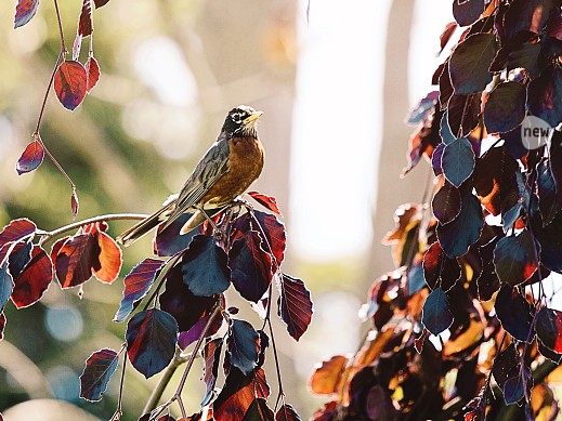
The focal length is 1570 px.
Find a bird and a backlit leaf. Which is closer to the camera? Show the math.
Bird: pixel (212, 176), depth: about 212.8 cm
Backlit leaf: pixel (151, 341), depth: about 171.3 cm
Depths: 171.3 < 212.8
Answer: backlit leaf
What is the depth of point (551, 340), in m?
1.738
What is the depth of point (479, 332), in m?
2.184
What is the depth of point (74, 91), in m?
1.834
